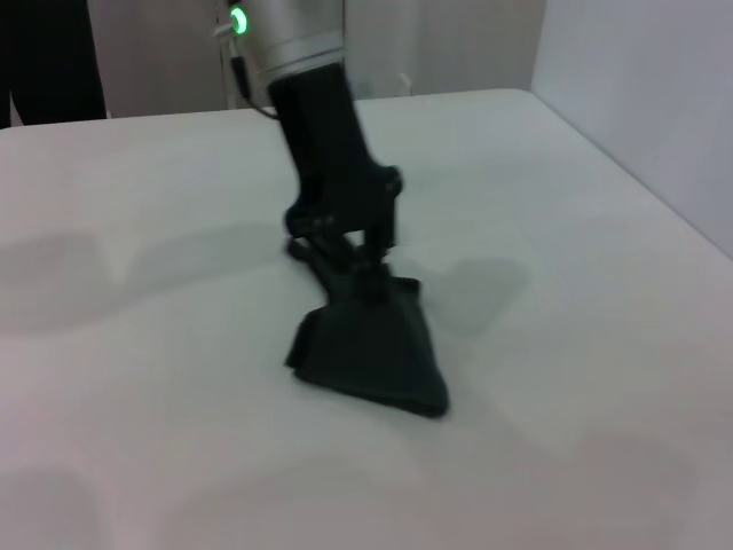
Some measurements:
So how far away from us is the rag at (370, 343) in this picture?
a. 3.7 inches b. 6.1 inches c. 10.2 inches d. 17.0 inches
d
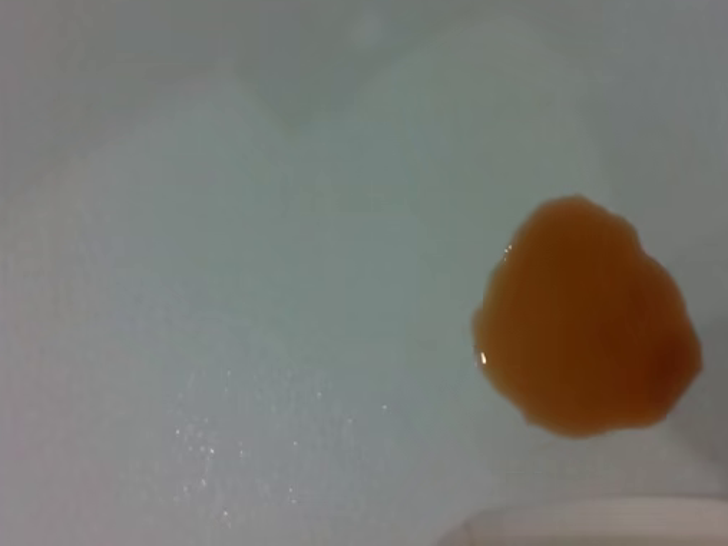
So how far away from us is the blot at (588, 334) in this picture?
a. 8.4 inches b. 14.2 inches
a
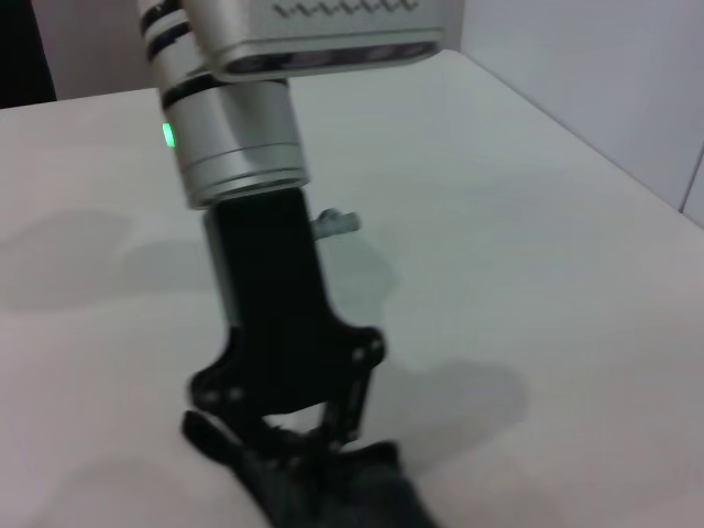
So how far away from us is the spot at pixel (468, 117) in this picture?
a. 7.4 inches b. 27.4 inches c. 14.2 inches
b
